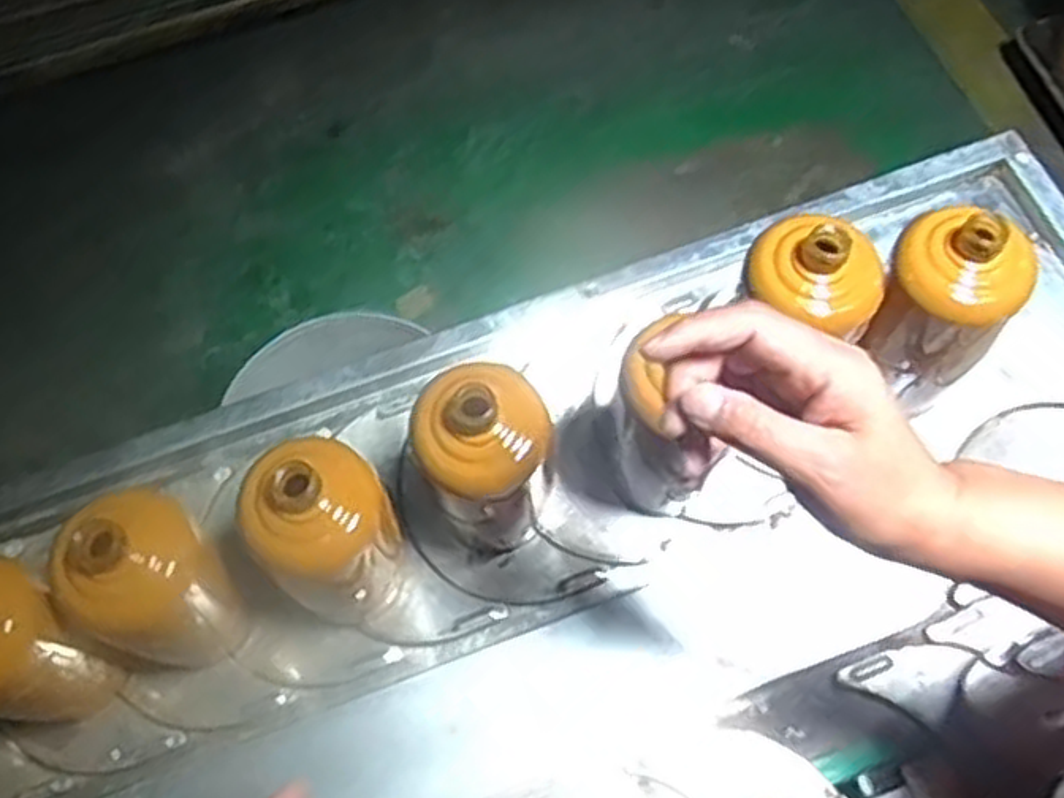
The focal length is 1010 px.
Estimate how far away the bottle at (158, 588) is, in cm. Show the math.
Endpoints: (48, 585), (233, 585)
Actual span ≈ 11.3 cm
Span in pixels = 233 − 48 = 185 px
Distance = focal length × actual span / span in pixels = 1010 × 11.3 / 185 = 61.7 cm
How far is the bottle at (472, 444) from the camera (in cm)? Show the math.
Endpoints: (484, 361), (484, 549)
Actual span ≈ 11.9 cm
Span in pixels = 549 − 361 = 188 px
Distance = focal length × actual span / span in pixels = 1010 × 11.9 / 188 = 63.9 cm
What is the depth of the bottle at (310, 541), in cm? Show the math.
Endpoints: (331, 437), (331, 621)
Actual span ≈ 11.3 cm
Span in pixels = 621 − 437 = 184 px
Distance = focal length × actual span / span in pixels = 1010 × 11.3 / 184 = 62.0 cm
